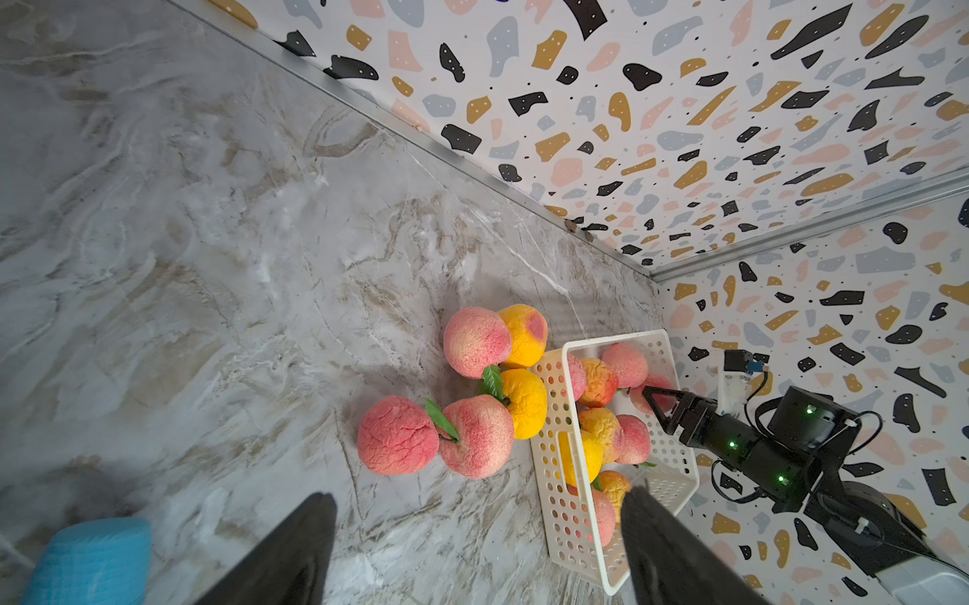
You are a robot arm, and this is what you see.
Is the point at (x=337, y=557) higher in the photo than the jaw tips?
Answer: no
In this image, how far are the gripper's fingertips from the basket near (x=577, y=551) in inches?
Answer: approx. 14.0 inches
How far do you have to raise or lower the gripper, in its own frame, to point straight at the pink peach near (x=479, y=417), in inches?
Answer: down: 5.0 inches
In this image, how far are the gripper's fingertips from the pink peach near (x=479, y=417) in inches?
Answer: approx. 8.4 inches
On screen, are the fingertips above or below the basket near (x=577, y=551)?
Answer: above
